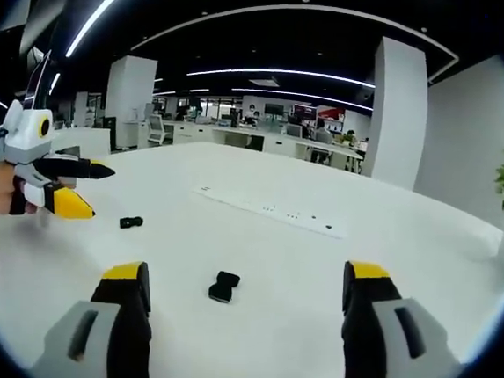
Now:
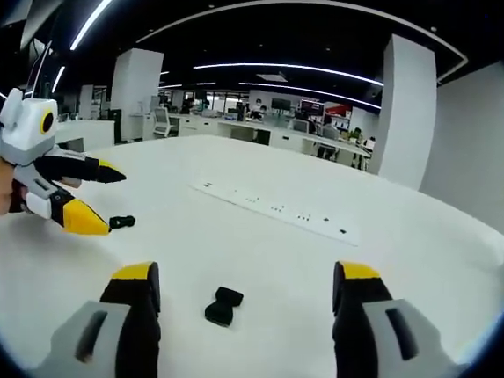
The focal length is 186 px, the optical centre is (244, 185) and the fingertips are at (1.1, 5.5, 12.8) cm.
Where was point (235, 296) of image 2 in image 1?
[233, 279]
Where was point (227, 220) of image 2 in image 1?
[224, 219]
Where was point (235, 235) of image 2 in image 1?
[231, 231]
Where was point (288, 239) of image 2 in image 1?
[279, 234]
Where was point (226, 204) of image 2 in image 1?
[223, 206]
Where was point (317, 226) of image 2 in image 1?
[305, 223]
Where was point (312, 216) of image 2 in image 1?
[301, 215]
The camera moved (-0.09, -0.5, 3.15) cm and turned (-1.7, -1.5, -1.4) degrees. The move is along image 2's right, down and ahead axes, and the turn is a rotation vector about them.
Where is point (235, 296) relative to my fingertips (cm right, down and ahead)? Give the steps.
In image 1: (233, 279)
Lens distortion: too large to triangulate
Estimated depth ≈ 12.2 cm
Right of the camera ≈ -0.7 cm
Down from the camera ≈ 8.4 cm
Offset = (right, down, depth) − fingertips = (-0.7, 8.4, 12.2) − (1.1, 5.5, 12.8) = (-1.8, 2.9, -0.6) cm
Is that point where the fingertips would close? no
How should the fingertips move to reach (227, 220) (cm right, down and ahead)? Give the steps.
In image 1: (224, 219)
Lens distortion: small
Corrected for the turn = (224, 219) rotated by (1.7, 1.5, 1.4) degrees = (228, 213)
Disparity in y = 213 − 220 = -7 px, too small to triangulate
Estimated depth ≈ 24.0 cm
Right of the camera = (x − centre x) × depth / focal length = (227 − 244) × 24.0 / 186 = -2.2 cm
Down from the camera = (y − centre y) × depth / focal length = (220 − 185) × 24.0 / 186 = 4.5 cm
Offset = (right, down, depth) − fingertips = (-2.2, 4.5, 24.0) − (1.1, 5.5, 12.8) = (-3.3, -1.0, 11.2) cm
Is that point where the fingertips would close? no
